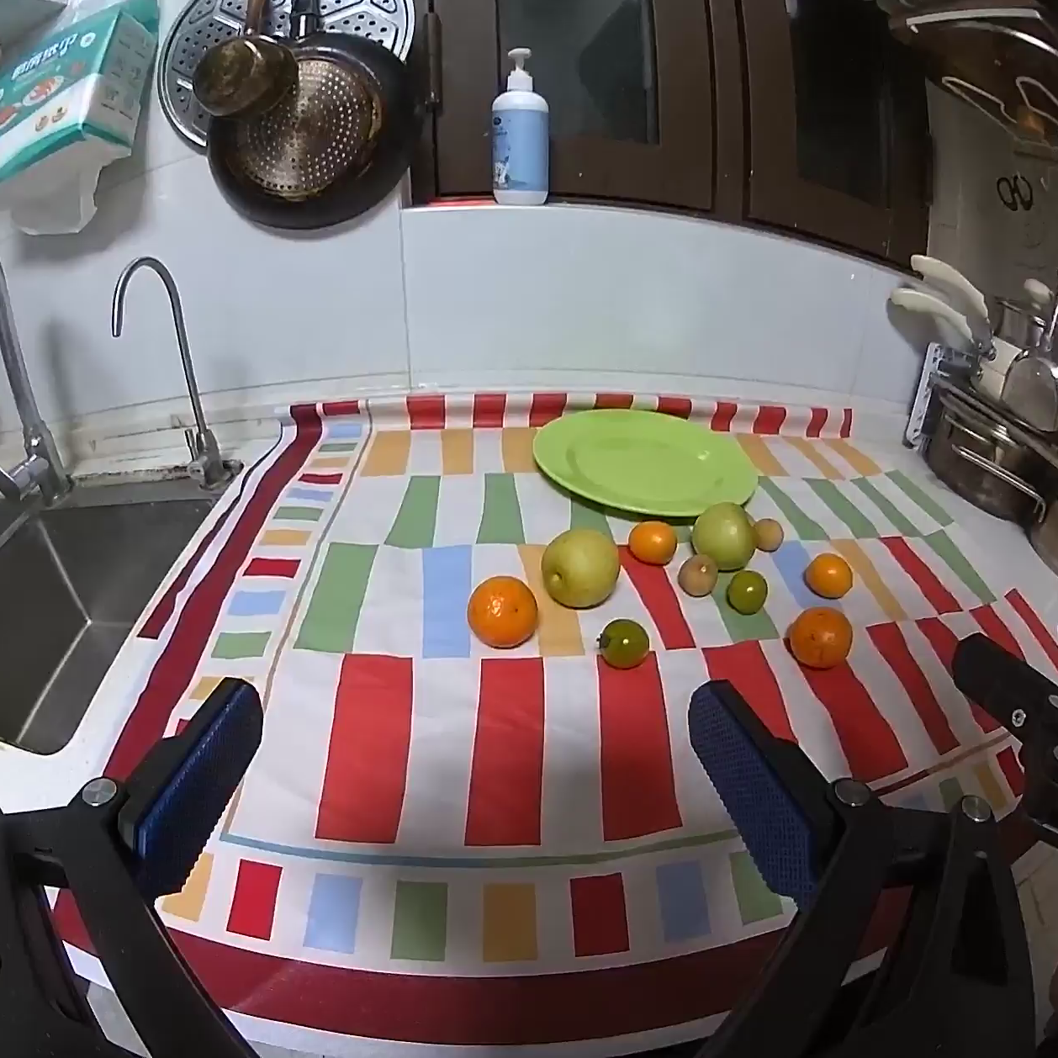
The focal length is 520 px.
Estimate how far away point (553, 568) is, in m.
0.312
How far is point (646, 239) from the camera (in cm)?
46.3
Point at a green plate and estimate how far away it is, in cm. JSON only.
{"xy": [632, 460], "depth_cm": 48.5}
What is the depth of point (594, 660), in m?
0.288
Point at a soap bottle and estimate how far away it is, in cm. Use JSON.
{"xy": [521, 114], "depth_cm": 39.1}
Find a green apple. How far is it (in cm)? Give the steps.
Pixel: (581, 566)
Opposite edges: (541, 568), (619, 568)
Size in pixels = 619 - 541 = 78 px
True size ≈ 4.9 cm
Distance = focal length · true size / size in pixels = 520 · 4.9 / 78 = 32.7 cm
